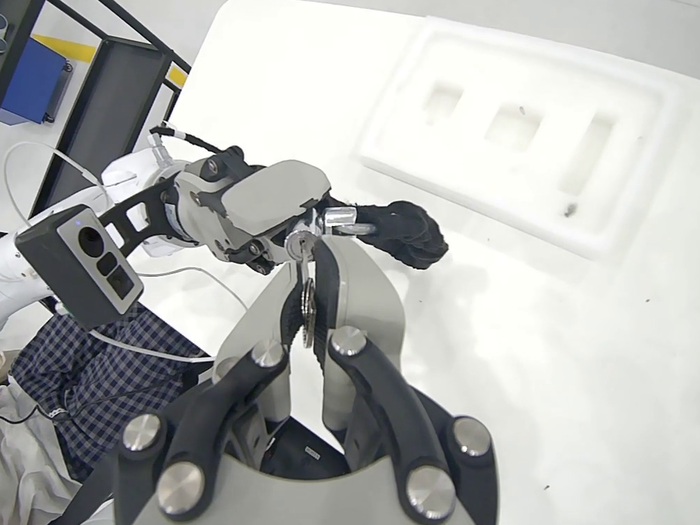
Width of the white foam tray please.
Options: 13 cm | 22 cm | 8 cm
22 cm
